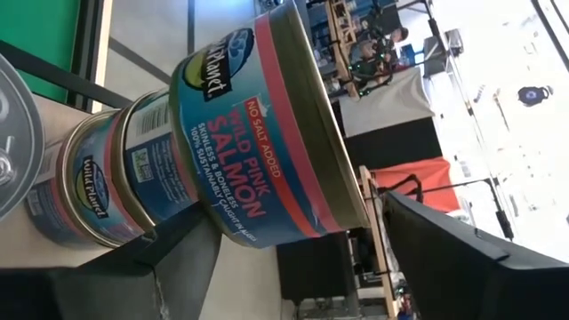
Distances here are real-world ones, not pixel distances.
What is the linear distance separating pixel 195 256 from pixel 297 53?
6.5 centimetres

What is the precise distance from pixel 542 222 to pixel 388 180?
1.825 meters

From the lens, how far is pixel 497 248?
6.5cm

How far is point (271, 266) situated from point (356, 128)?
3351mm

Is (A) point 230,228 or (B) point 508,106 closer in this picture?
(A) point 230,228

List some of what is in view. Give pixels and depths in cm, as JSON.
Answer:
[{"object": "blue-and-red salmon can", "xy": [259, 151], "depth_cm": 9.0}]

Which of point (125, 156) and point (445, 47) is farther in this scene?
point (445, 47)

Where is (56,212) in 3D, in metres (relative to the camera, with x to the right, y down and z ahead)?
(-0.116, 0.028, 0.147)

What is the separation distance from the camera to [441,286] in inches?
2.95

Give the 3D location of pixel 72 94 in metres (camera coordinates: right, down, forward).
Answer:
(-0.240, -0.072, 0.329)

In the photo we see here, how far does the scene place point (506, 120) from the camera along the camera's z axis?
3.593 meters

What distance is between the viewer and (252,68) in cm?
9.0

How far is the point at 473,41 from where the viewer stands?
3777mm

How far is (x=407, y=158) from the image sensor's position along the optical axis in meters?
4.579

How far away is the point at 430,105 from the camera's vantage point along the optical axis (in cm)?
438.8

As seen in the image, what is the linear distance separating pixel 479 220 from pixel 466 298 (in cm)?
453.9

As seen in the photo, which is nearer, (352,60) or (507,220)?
(507,220)

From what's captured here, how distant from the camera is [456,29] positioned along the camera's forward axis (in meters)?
3.968
